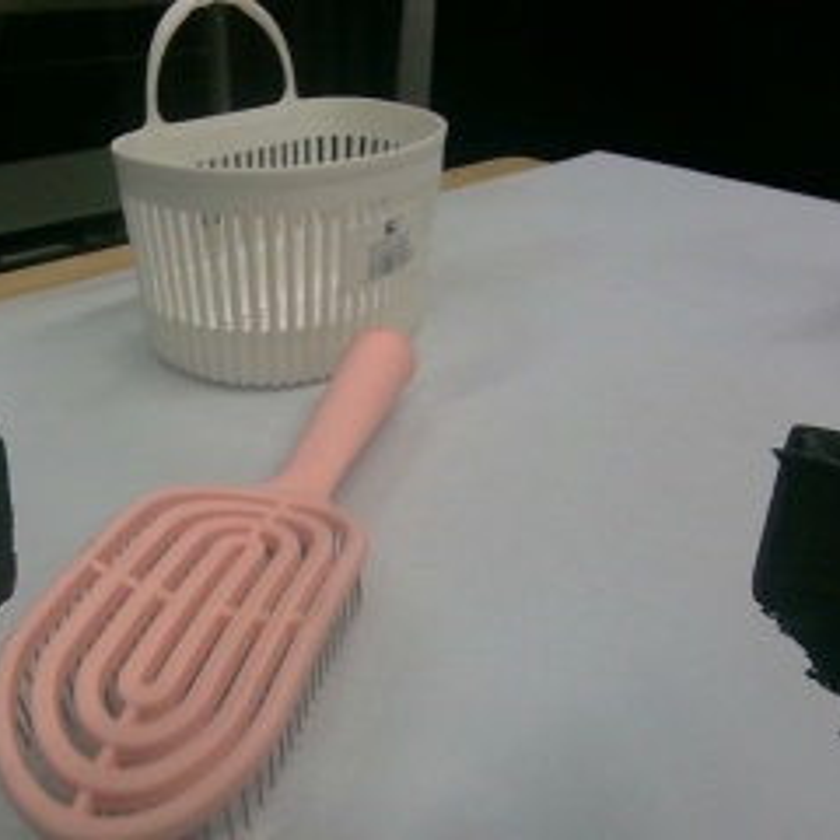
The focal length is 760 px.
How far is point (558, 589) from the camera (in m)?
0.243
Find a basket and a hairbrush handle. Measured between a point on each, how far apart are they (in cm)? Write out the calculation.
Basket: pixel (278, 194), depth ≈ 29.5 cm
Hairbrush handle: pixel (376, 369), depth ≈ 30.0 cm
Difference across the image ≈ 7.8 cm
Depth difference = 30.0 - 29.5 = 0.5 cm
Straight-line distance = √(difference across the image² + depth difference²) = √(7.8² + 0.5²) = 7.8 cm
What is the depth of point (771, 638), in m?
0.224
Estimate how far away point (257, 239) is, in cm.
30.8
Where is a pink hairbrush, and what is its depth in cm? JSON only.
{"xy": [173, 638], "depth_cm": 18.9}
